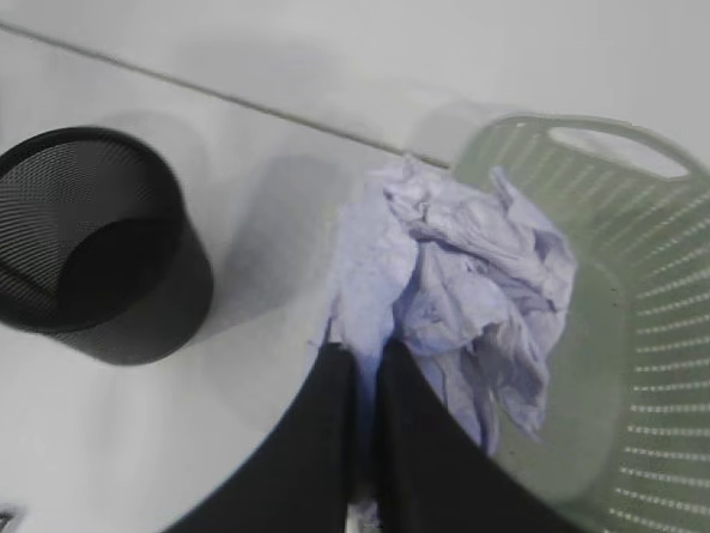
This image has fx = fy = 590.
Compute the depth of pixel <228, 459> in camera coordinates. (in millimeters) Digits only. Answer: 303
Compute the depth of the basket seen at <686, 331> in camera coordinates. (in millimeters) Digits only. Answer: 287
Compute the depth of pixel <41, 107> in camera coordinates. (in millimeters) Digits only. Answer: 353
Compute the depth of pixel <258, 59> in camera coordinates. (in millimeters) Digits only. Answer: 373
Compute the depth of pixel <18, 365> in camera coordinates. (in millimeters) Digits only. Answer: 309
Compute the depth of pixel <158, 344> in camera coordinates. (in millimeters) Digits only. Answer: 290
